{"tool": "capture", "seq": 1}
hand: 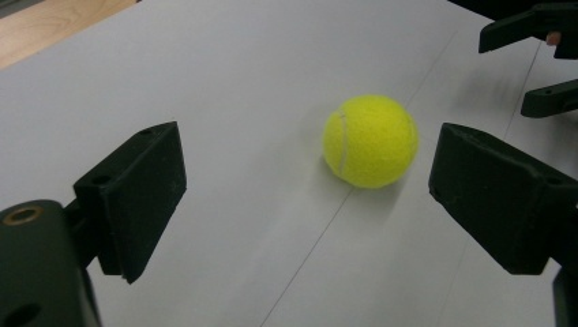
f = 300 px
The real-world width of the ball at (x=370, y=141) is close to 6.2 cm.
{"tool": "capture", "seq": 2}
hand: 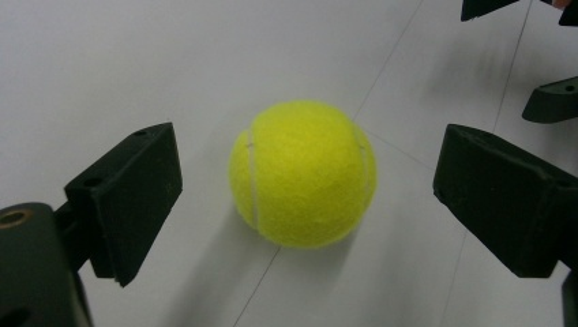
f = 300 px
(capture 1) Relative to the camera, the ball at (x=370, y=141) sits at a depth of 18.6 cm.
